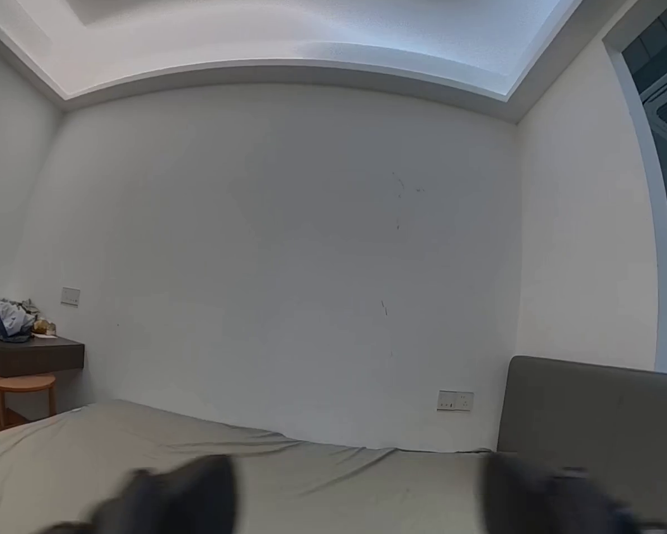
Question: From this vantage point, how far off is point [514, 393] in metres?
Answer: 1.18 meters

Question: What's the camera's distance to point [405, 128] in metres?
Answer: 1.60 meters

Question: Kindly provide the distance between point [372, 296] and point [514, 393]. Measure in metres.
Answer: 0.80 meters

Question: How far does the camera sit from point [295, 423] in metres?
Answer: 1.31 meters

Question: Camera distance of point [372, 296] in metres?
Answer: 1.42 meters

